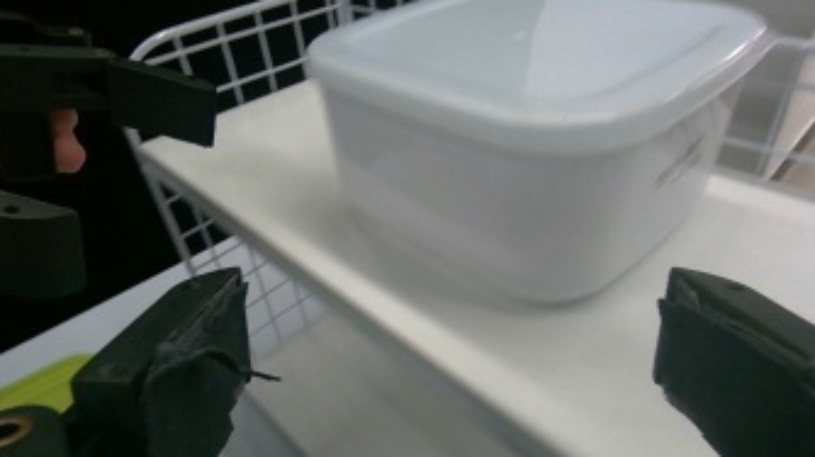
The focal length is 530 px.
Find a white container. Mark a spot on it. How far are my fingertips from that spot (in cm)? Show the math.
Where the fingertips would meet: pixel (449, 297), depth ≈ 11.2 cm
White container: pixel (529, 108), depth ≈ 12.3 cm
Ahead = object depth - fingertip depth = 12.3 - 11.2 = 1.1 cm
Right of the fingertips ≈ 1.9 cm
Down from the fingertips ≈ -4.3 cm
Total distance = sqrt(ahead^2 + right^2 + down^2) = sqrt(1.1^2 + 1.9^2 + (-4.3)^2) = 4.8 cm
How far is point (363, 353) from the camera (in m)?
0.406
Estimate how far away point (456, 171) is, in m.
0.148
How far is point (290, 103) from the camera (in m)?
0.314
